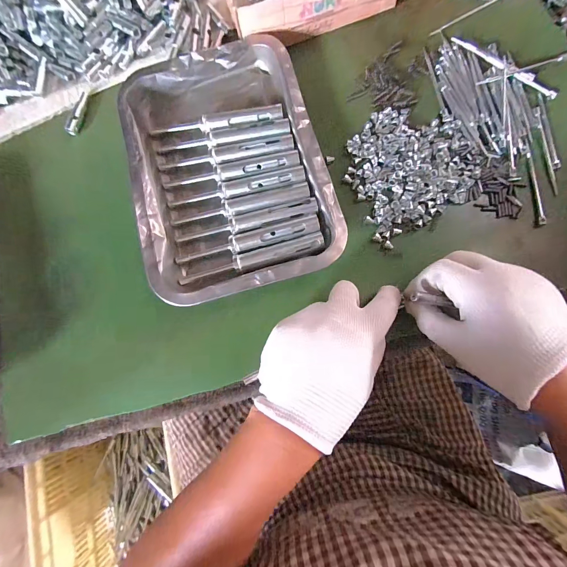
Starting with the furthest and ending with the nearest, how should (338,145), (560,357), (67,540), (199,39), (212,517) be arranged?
(67,540) > (199,39) > (338,145) > (212,517) > (560,357)

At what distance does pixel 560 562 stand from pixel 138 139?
46.0cm

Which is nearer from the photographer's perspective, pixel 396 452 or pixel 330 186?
pixel 330 186

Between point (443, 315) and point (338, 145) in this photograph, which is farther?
point (338, 145)

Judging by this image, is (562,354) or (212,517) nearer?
(562,354)

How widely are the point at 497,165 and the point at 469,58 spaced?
0.403 ft

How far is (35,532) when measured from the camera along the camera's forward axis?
576 millimetres

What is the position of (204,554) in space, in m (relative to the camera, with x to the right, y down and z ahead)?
(-0.056, 0.192, 0.213)

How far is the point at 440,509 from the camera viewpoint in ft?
0.758

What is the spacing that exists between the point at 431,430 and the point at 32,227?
529 millimetres

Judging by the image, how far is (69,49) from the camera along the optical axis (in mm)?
362

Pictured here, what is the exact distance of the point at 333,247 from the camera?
273 millimetres

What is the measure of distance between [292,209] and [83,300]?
0.961 feet

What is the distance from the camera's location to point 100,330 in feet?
1.316

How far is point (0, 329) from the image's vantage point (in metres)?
0.320

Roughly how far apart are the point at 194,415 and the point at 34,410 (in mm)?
174

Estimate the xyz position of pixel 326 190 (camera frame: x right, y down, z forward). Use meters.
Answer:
(0.040, -0.088, 0.283)

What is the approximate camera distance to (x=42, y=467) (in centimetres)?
62.7

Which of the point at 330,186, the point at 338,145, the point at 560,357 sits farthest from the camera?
the point at 338,145

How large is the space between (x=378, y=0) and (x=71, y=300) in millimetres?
485

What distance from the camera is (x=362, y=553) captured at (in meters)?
0.189

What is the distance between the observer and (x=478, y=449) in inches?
14.23

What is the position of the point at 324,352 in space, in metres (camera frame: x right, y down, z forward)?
(0.028, 0.047, 0.205)
